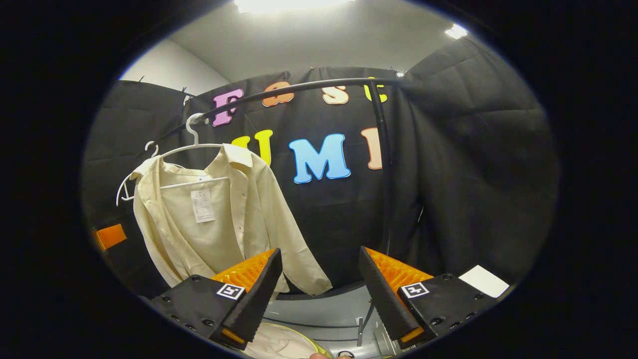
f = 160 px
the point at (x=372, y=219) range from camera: 109 centimetres
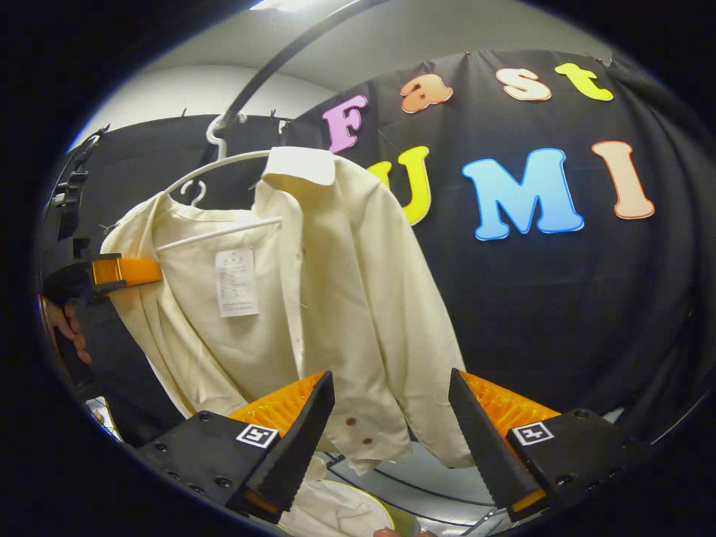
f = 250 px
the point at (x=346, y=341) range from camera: 26 centimetres
